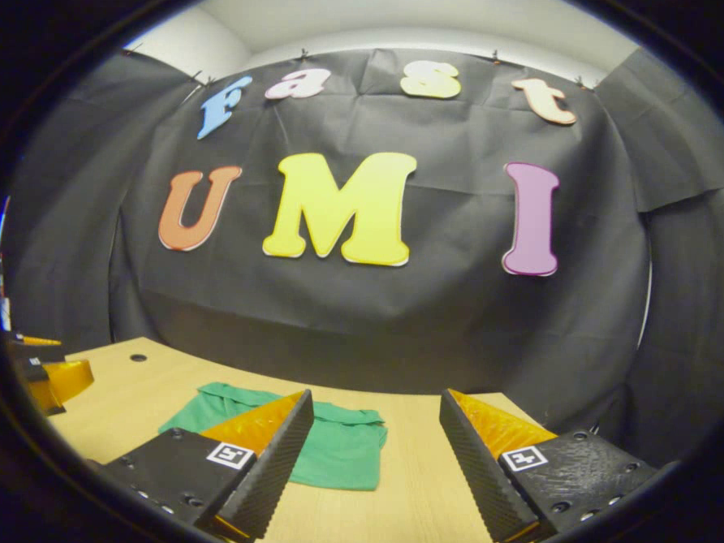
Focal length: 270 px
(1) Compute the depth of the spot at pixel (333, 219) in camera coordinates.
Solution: roughly 0.58m
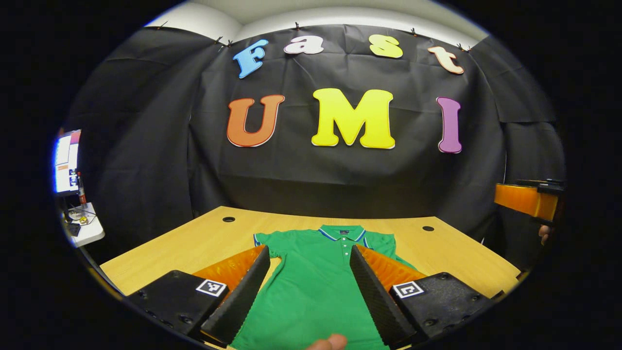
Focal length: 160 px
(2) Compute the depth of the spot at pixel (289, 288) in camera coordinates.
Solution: roughly 0.26m
